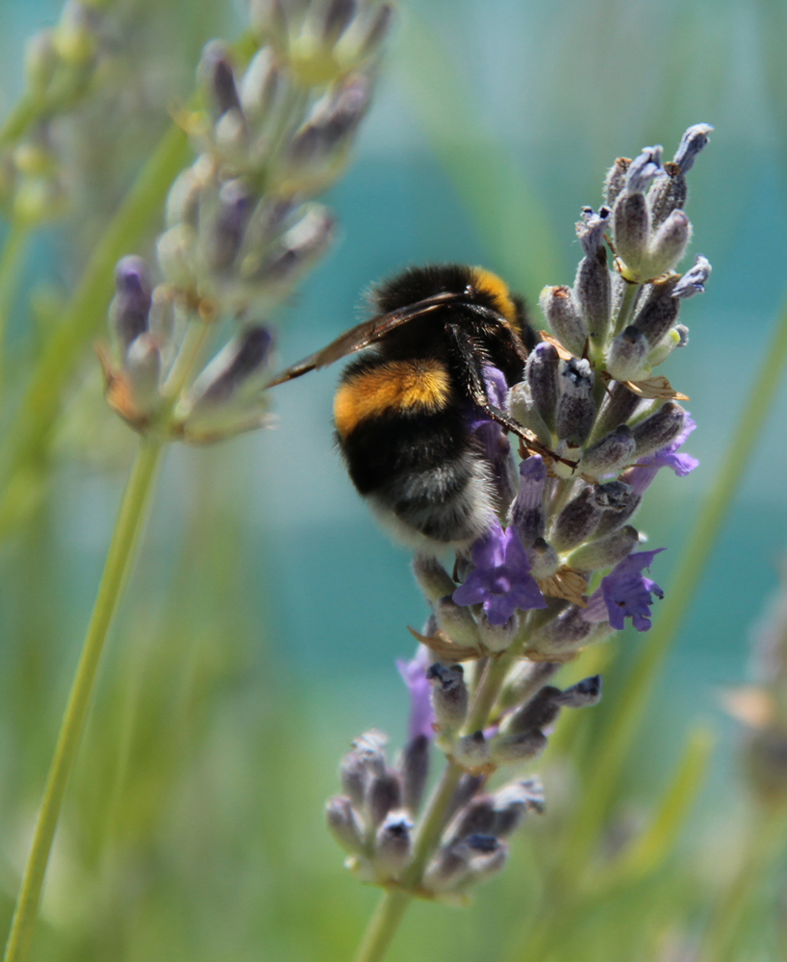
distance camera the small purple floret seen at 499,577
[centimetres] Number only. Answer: 9.1
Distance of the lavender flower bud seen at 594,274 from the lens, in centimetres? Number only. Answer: 9.1
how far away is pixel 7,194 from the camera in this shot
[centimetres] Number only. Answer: 13.0
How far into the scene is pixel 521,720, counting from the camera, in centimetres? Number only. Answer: 9.6
